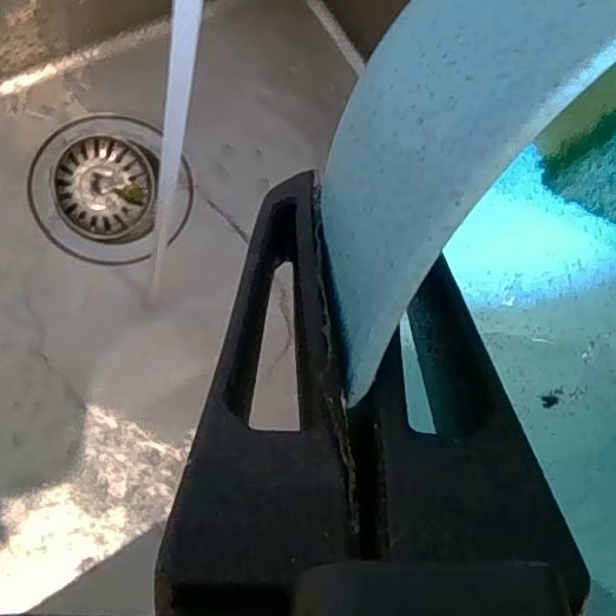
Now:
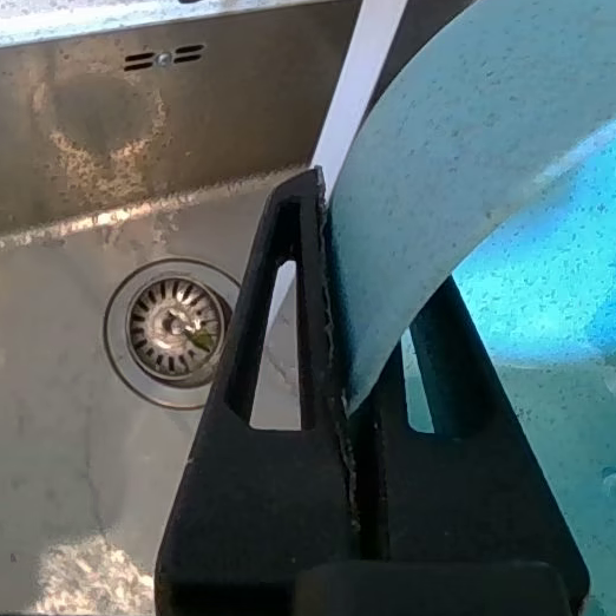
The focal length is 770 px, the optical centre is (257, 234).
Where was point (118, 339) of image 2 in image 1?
[47, 208]
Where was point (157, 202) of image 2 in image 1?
[61, 61]
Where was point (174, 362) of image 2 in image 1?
[108, 221]
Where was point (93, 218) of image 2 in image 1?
out of view
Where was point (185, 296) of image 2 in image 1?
[109, 154]
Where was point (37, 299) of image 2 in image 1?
out of view
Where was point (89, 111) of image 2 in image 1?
out of view
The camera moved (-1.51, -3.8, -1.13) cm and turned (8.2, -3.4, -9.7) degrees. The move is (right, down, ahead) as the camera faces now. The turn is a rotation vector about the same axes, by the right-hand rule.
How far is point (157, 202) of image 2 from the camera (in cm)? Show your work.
In image 1: (61, 61)
Lens distortion: small
Corrected for the turn = (61, 61) rotated by (-8.2, 3.4, 9.7) degrees = (134, 149)
Parallax in y = 149 - 202 = -53 px
Pixels from centre = 149 - 234 = -85 px
Depth = (focal length * move down - pixels from centre * move ahead) / parallax = (770 * (-3.8) - (-85) * (-1.13)) / (-53) = (-2926 - 96.05) / (-53) = -3022.05 / (-53) = 57.0 cm
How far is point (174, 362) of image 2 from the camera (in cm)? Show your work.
In image 1: (108, 221)
Lens distortion: small
Corrected for the turn = (108, 221) rotated by (-8.2, 3.4, 9.7) degrees = (149, 310)
Parallax in y = 310 - 362 = -52 px
Pixels from centre = 310 - 234 = 76 px
Depth = (focal length * move down - pixels from centre * move ahead) / parallax = (770 * (-3.8) - 76 * (-1.13)) / (-52) = (-2926 - (-85.88)) / (-52) = -2840.12 / (-52) = 54.6 cm
